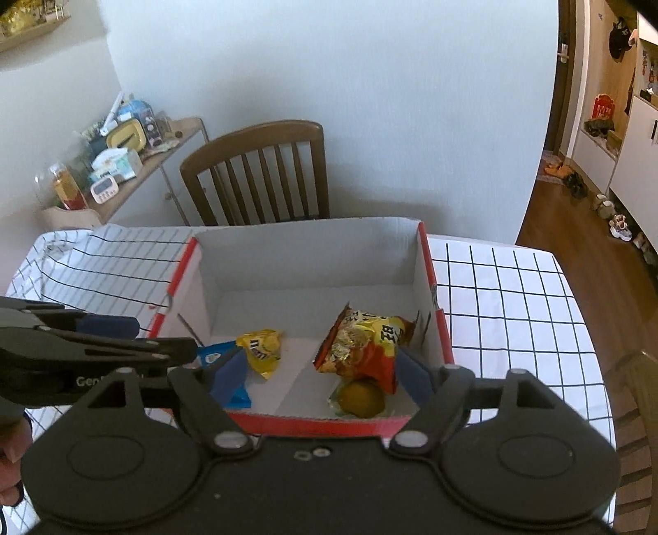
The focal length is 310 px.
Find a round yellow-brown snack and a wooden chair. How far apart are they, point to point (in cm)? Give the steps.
Round yellow-brown snack: at (362, 397), depth ≈ 28.0 cm
Wooden chair: at (259, 173), depth ≈ 95.3 cm
Offset across the image ≈ 52.9 cm
Depth offset = 95.3 - 28.0 = 67.3 cm
Total distance = √(offset across the image² + depth offset²) = √(52.9² + 67.3²) = 85.6 cm
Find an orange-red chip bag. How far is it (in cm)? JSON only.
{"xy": [363, 346], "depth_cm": 28.7}
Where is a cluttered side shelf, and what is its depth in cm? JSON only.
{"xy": [123, 156], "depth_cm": 69.5}
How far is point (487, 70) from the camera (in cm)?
69.0
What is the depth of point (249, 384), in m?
0.332
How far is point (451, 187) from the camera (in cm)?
105.4
